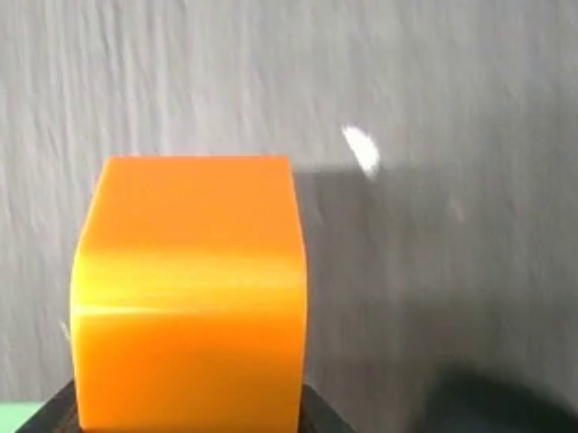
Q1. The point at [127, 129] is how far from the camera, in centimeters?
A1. 21.7 cm

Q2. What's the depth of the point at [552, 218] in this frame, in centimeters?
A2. 19.8 cm

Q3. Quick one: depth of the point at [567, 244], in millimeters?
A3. 198 mm

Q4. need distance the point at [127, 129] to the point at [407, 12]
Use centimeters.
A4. 7.7 cm

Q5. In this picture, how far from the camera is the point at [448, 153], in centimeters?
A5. 20.2 cm

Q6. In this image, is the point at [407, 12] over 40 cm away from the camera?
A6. No

